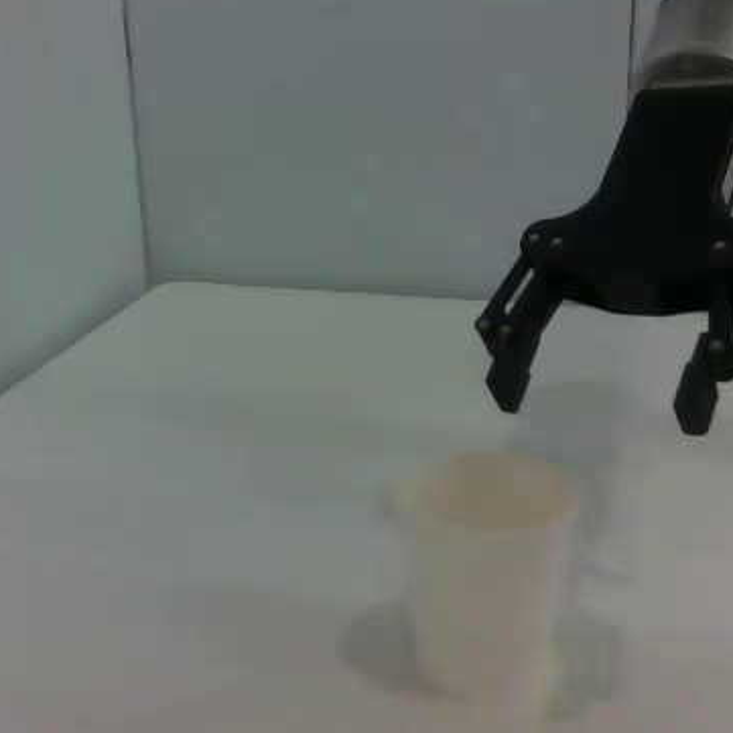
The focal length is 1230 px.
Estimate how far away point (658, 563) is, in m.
0.590
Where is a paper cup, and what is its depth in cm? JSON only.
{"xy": [486, 587], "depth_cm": 46.8}
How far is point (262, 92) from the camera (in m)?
0.970
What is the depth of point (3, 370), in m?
0.837
